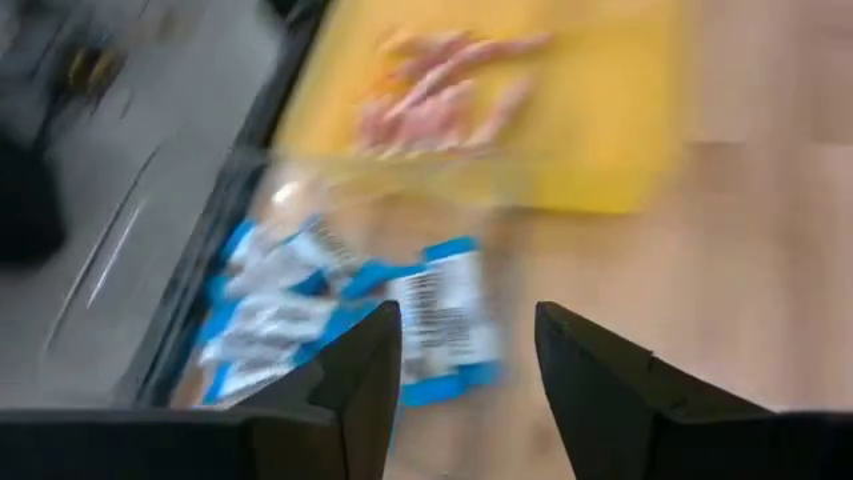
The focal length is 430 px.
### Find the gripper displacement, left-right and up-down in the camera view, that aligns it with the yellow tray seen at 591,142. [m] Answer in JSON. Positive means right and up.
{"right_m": 0.099, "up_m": 0.020}

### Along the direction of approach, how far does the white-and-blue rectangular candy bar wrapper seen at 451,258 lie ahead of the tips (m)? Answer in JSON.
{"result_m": 0.166}

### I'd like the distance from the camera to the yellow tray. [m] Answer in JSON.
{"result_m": 0.295}

